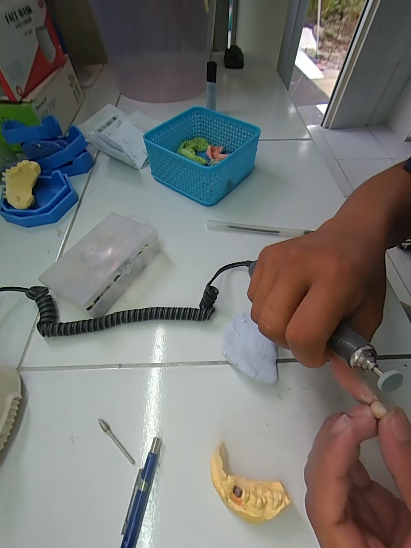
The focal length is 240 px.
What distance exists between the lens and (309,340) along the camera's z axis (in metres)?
0.131

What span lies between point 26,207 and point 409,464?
42.8 cm

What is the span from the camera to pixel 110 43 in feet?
1.894

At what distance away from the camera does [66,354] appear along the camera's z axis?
0.781 ft

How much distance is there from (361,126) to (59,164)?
2.421m

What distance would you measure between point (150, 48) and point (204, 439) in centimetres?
79.2

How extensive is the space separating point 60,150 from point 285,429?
1.500ft

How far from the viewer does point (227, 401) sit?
21.6cm

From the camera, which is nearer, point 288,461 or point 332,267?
point 332,267

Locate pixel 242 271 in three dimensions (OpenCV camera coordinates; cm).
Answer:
(4.4, -0.3, 28.7)

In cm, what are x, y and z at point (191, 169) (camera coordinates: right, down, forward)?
(-1.9, -13.7, 31.4)

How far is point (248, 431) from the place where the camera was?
8.01 inches

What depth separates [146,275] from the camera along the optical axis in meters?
0.290

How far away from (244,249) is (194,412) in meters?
0.199

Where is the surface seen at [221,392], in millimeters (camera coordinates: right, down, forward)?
(15, 109, 220)

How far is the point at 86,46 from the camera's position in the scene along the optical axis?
0.651 m

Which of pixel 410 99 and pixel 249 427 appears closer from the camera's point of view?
pixel 249 427

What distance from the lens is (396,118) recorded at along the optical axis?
181.7 centimetres

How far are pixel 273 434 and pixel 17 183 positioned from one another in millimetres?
429

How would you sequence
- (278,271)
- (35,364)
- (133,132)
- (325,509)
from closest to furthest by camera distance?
(325,509), (278,271), (35,364), (133,132)

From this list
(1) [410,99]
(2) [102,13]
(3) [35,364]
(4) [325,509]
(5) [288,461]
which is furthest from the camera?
(1) [410,99]

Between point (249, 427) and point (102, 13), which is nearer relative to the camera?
point (249, 427)

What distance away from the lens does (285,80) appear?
795 mm
